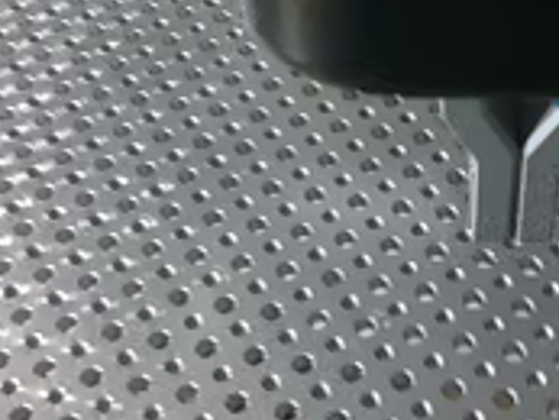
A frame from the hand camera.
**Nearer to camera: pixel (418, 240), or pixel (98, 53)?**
pixel (418, 240)

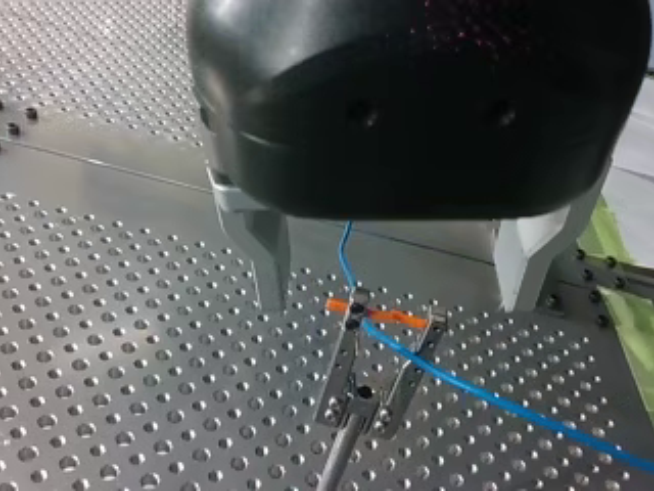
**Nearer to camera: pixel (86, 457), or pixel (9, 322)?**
pixel (86, 457)

